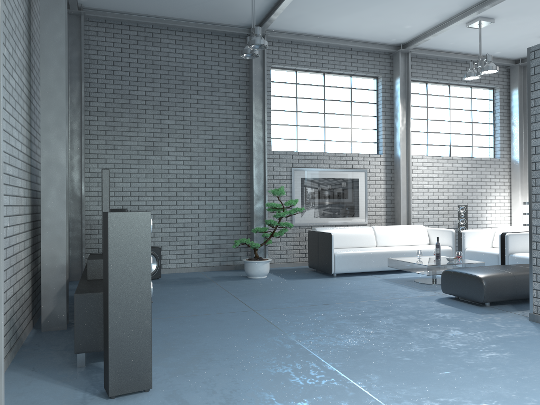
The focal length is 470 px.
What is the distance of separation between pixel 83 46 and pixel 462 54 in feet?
22.6

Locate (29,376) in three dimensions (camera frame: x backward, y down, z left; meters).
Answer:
(-2.97, 1.11, 1.52)

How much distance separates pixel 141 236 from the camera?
8.82 feet

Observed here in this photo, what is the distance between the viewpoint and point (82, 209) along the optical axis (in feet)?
22.2

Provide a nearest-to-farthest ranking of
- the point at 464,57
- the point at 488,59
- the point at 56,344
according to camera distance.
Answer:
the point at 56,344 < the point at 488,59 < the point at 464,57

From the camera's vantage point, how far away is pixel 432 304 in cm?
500

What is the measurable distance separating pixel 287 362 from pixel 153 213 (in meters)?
4.71

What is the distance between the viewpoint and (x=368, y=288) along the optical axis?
5969mm

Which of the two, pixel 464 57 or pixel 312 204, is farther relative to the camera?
pixel 464 57

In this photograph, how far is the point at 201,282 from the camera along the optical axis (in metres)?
6.51

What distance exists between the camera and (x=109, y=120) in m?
7.18

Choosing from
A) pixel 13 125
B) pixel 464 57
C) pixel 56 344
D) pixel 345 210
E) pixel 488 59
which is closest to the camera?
pixel 13 125

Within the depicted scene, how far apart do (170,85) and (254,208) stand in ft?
7.86

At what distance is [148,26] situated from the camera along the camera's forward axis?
7.38 m

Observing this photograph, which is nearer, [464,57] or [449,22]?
[449,22]

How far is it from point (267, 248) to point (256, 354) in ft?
14.1

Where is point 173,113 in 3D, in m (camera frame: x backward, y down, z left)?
(-7.49, -1.43, 1.54)

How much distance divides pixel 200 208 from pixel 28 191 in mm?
3703

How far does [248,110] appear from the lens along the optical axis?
7.90 meters

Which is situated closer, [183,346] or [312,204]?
[183,346]

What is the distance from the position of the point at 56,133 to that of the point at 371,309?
3429mm

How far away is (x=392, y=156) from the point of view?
882cm

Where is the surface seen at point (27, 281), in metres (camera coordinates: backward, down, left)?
(-3.95, 0.67, 2.05)
